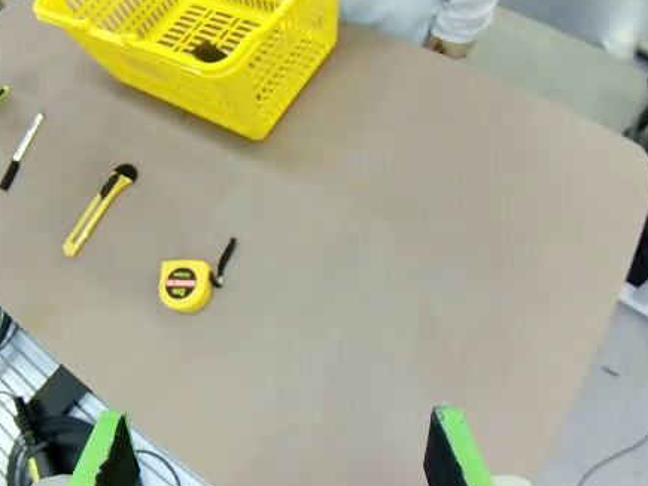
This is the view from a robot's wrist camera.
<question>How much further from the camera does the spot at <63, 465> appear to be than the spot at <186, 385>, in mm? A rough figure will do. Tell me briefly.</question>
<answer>Just about 102 millimetres.</answer>
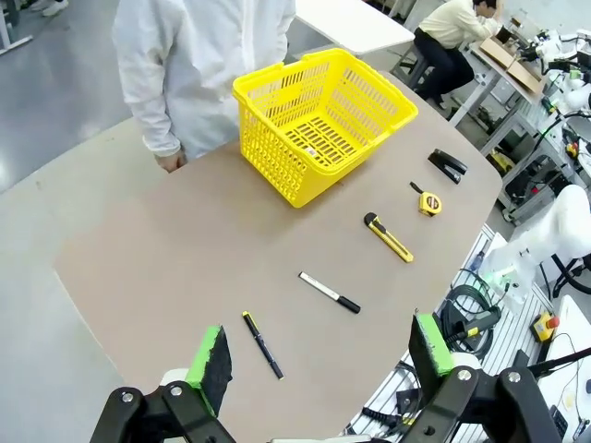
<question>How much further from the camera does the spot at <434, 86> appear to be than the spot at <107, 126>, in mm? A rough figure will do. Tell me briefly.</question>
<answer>Just about 536 millimetres.</answer>
